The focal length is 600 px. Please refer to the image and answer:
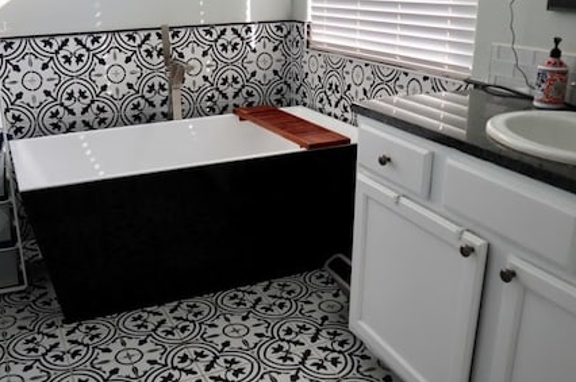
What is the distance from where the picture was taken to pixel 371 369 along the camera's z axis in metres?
2.27

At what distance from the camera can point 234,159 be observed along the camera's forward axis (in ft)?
8.24

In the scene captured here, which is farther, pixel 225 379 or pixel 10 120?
pixel 10 120

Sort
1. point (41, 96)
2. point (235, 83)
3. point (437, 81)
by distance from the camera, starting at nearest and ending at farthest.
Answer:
1. point (437, 81)
2. point (41, 96)
3. point (235, 83)

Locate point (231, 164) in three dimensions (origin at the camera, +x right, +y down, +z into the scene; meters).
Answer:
(-0.23, -0.11, 2.49)

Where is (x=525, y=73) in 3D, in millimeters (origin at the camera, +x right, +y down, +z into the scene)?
(783, -392, 2075)

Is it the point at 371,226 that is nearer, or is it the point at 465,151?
the point at 465,151

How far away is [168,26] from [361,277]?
1.75 m

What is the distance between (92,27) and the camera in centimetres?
293

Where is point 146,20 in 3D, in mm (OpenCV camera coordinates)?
(-735, -887, 3062)

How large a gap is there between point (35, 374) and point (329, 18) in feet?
7.13

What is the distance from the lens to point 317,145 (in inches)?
105

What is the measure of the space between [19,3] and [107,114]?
2.24ft

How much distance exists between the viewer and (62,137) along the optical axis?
2918 mm

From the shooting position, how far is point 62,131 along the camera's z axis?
2989mm

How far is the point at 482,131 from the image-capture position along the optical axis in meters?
1.68

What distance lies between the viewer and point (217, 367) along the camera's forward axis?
225 cm

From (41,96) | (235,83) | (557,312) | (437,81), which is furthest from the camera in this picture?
(235,83)

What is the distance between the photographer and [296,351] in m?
2.36

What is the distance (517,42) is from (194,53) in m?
1.71

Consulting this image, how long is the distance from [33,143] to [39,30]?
0.55 m

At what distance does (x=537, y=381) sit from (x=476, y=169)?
1.71 ft

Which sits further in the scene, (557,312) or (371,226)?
(371,226)
